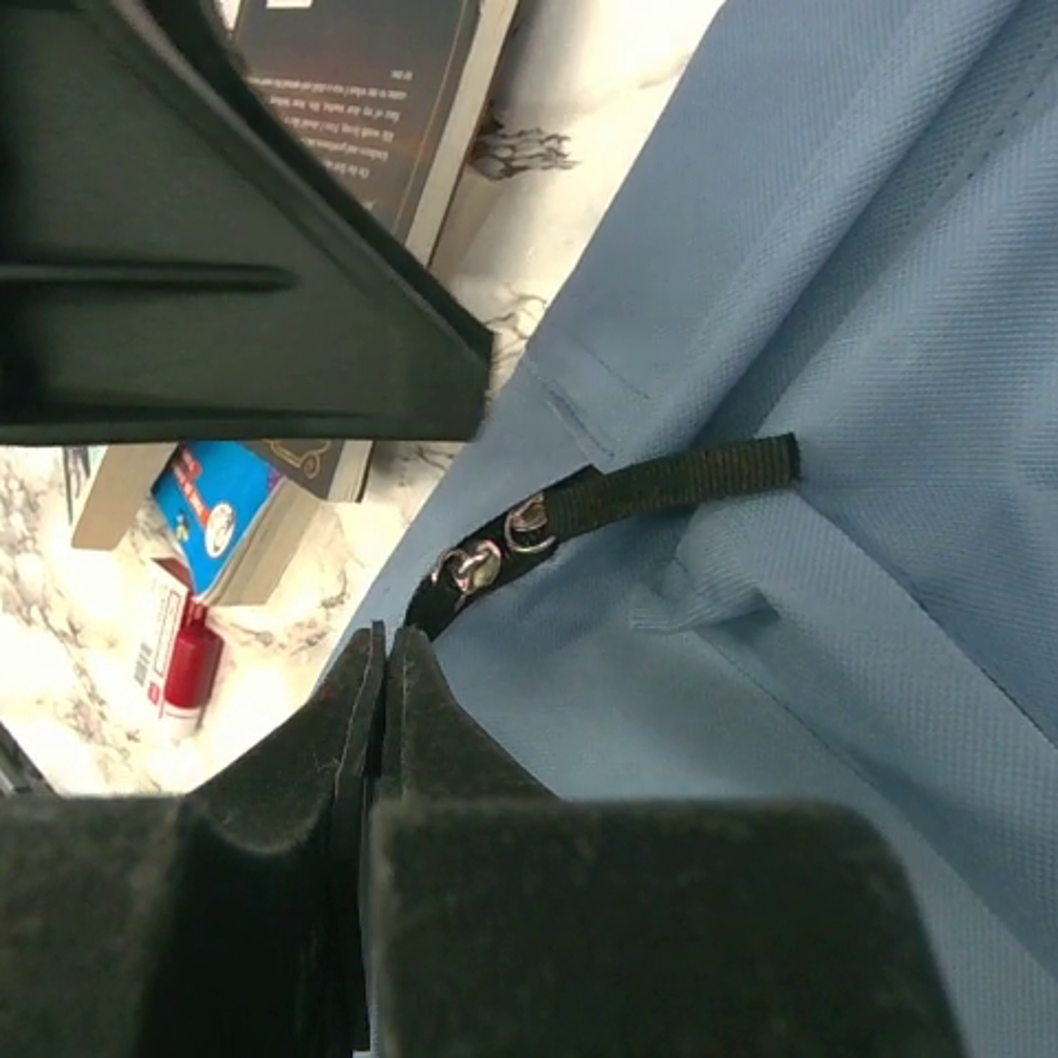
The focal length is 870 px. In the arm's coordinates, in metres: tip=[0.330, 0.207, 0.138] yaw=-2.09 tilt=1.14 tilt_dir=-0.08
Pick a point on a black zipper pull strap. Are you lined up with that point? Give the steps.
Black zipper pull strap: at (644, 490)
Spot straight below the gripper: (580, 640)
Offset right in the image ≈ 0.029 m
Offset up in the image ≈ 0.027 m
Image right, in the arm's axes = (cos(yaw), sin(yaw)) = (cos(-2.09), sin(-2.09)) = (-0.496, -0.868)
Image up, in the arm's axes = (-sin(yaw), cos(yaw)) = (0.868, -0.496)
Move = offset right × image right + offset up × image up = 0.029 × (-0.496, -0.868) + 0.027 × (0.868, -0.496) = (0.009, -0.039) m
New position = tip + move = (0.330, 0.207) + (0.009, -0.039) = (0.339, 0.168) m
Distance to move = √(0.009² + (-0.039)²) = 0.040 m
Lined up (within 0.02 m)? 0.040 ≥ 0.02, so no
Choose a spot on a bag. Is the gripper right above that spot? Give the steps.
Bag: at (865, 441)
Spot straight below the gripper: (580, 640)
Offset right in the image ≈ 0.061 m
Offset up in the image ≈ 0.035 m
Image right, in the arm's axes = (cos(yaw), sin(yaw)) = (cos(-2.09), sin(-2.09)) = (-0.496, -0.868)
Image up, in the arm's axes = (-sin(yaw), cos(yaw)) = (0.868, -0.496)
Move = offset right × image right + offset up × image up = 0.061 × (-0.496, -0.868) + 0.035 × (0.868, -0.496) = (0.000, -0.070) m
New position = tip + move = (0.330, 0.207) + (0.000, -0.070) = (0.330, 0.137) m
Distance to move = √(0.000² + (-0.070)²) = 0.070 m
Lined up (within 0.02 m)? 0.070 ≥ 0.02, so no
